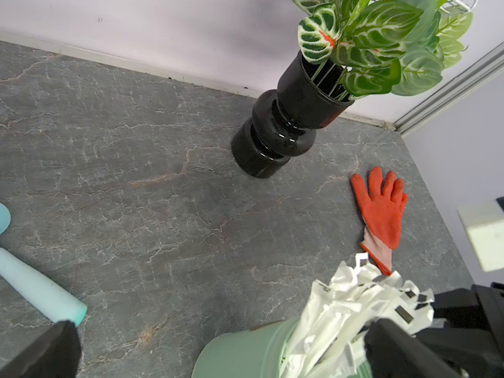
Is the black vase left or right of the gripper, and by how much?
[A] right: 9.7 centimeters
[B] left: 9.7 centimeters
[A] right: 9.7 centimeters
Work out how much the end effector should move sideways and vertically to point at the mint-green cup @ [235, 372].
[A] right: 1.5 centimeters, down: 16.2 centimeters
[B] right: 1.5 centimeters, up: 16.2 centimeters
[A] right: 1.5 centimeters, down: 16.2 centimeters
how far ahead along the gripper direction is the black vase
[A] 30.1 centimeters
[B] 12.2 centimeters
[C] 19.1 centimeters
[A] 30.1 centimeters
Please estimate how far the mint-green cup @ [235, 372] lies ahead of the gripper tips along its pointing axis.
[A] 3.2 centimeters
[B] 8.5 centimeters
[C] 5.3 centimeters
[B] 8.5 centimeters
